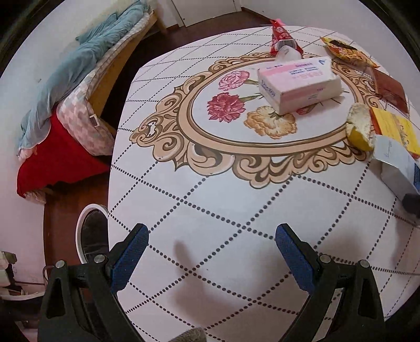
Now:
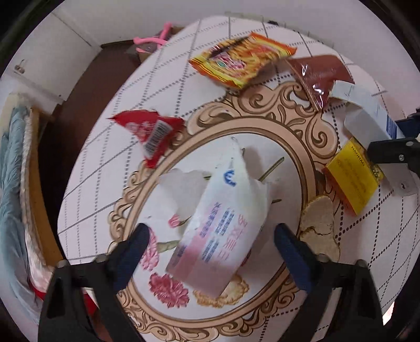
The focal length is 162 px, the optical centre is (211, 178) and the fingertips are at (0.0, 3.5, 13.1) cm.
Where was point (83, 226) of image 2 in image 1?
[181, 62]
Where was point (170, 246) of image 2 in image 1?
[256, 83]
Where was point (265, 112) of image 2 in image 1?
[348, 75]
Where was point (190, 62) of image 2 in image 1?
[320, 37]
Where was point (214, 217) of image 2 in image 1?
[307, 65]
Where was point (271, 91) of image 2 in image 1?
[355, 73]
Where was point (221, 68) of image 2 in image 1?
[334, 46]
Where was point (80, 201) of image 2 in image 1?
[193, 51]
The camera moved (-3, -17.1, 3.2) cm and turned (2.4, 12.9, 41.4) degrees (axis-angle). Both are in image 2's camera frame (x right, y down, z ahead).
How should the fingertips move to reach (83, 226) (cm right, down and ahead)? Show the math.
Match in image 1: (181, 62)
Lens distortion: too large to triangulate
Depth ≈ 18.1 cm
Right of the camera ≈ -19.5 cm
Down from the camera ≈ 7.4 cm
Offset = (right, down, depth) − fingertips = (-19.5, 7.4, 18.1) − (0.0, 3.5, 13.1) = (-19.5, 3.9, 5.0) cm
Between the fingers? no
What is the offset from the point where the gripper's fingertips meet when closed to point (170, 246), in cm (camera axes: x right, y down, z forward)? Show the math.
Match in image 1: (256, 83)
Lens distortion: too large to triangulate
Depth ≈ 14.3 cm
Right of the camera ≈ -4.0 cm
Down from the camera ≈ 6.6 cm
Offset = (right, down, depth) − fingertips = (-4.0, 6.6, 14.3) − (0.0, 3.5, 13.1) = (-4.0, 3.1, 1.2) cm
Between the fingers? no
